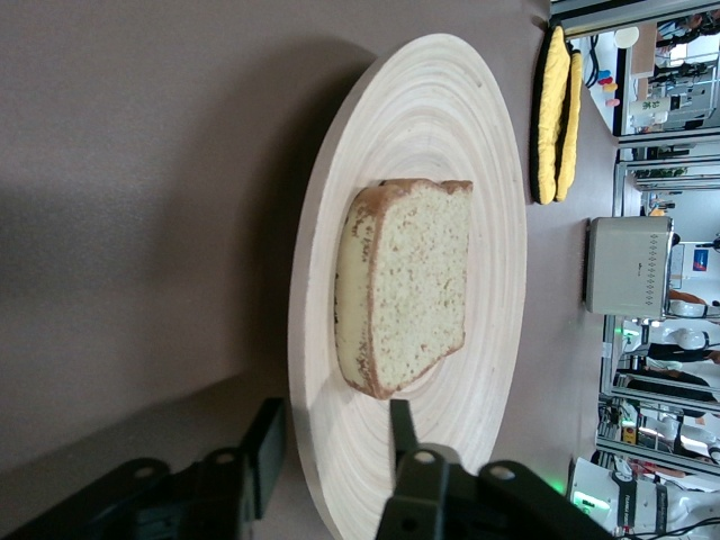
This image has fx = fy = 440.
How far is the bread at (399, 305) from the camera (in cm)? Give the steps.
Physical size ≈ 10.3 cm
Edge pixels: (395, 390), (406, 180)
Size in the image = √((406 - 395)² + (390 - 180)²) = 210 px
Depth = focal length · physical size / size in the image = 440 · 10.3 / 210 = 21.6 cm
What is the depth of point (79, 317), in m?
0.13
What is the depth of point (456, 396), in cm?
33.4
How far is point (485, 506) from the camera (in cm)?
10.4
